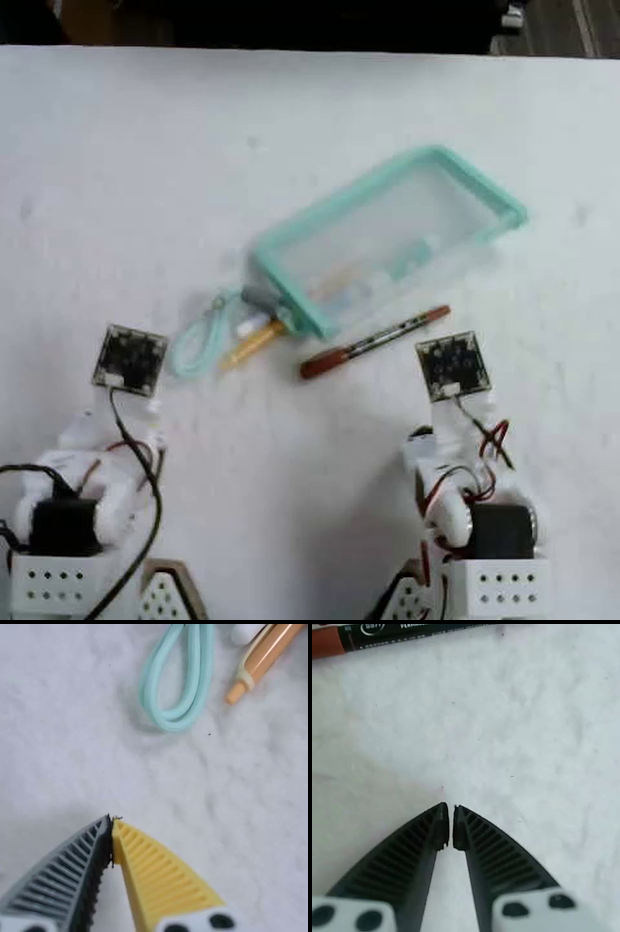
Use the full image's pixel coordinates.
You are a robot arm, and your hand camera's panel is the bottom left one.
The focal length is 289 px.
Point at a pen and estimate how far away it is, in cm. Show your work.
Location: (263, 659)
Edge pixels: (248, 649), (270, 667)
Span in the image = √((270 − 248)² + (667 − 649)²) = 28 px
Physical span ≈ 1.5 cm
Depth = focal length × physical span ÷ span in the image = 289 × 1.5 ÷ 28 = 15.5 cm
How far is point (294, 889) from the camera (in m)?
0.16
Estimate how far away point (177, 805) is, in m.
0.17
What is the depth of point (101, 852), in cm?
11.4
